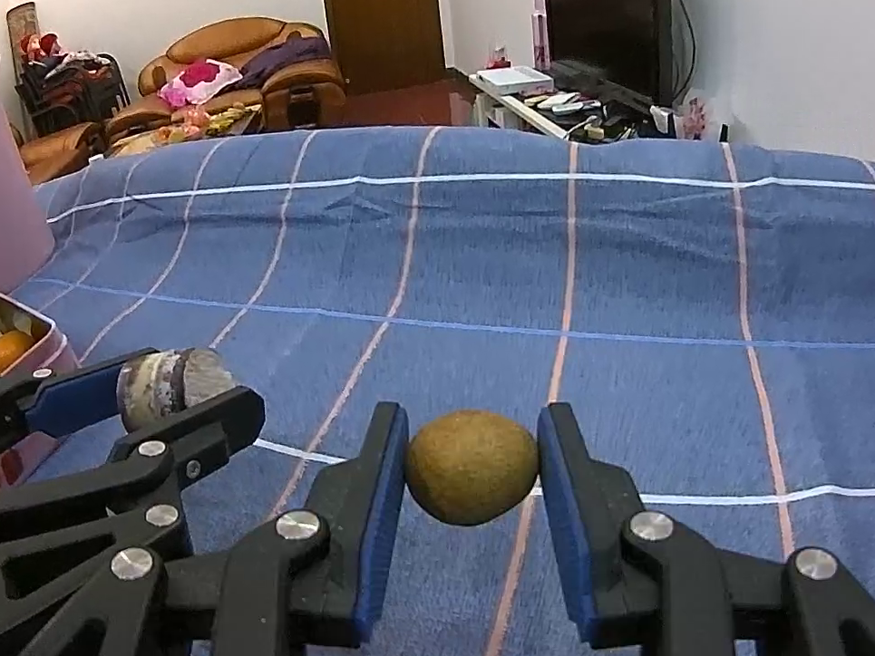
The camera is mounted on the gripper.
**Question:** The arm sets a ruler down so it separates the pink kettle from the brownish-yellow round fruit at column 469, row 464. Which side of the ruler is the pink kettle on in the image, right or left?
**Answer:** left

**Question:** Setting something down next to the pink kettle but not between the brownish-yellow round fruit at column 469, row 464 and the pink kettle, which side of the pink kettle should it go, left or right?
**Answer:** left

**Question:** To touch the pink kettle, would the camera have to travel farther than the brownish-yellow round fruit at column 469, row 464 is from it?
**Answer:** yes

